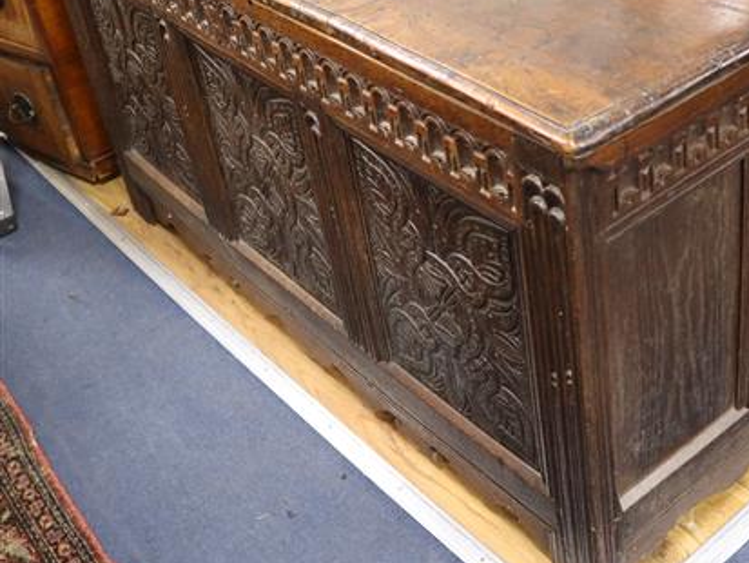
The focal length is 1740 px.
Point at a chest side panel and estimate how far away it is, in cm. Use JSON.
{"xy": [746, 253], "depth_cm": 196.9}
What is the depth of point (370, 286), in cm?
217.9
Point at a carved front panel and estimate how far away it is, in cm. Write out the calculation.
Position in the image: (448, 298)
Edges: (358, 142), (528, 462)
Span in pixels = √((528 − 358)² + (462 − 142)²) = 362 px
Actual span ≈ 42.0 cm
Distance = focal length × actual span ÷ span in pixels = 1740 × 42.0 ÷ 362 = 201.9 cm
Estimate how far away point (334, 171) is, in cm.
209.2
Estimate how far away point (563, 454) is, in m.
1.958
